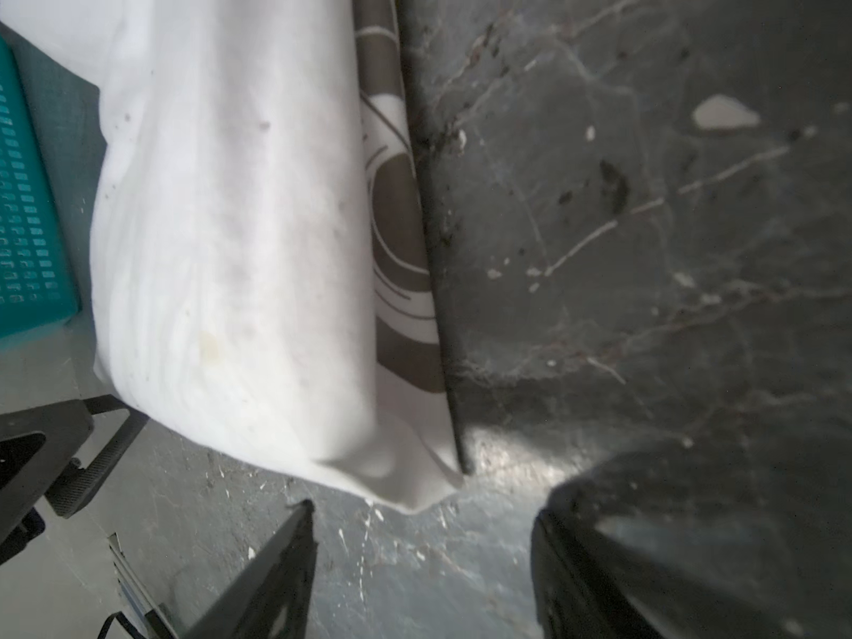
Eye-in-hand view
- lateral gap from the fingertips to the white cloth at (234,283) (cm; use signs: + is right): -4.7
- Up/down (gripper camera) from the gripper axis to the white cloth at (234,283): up
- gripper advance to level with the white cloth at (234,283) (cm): 1.6
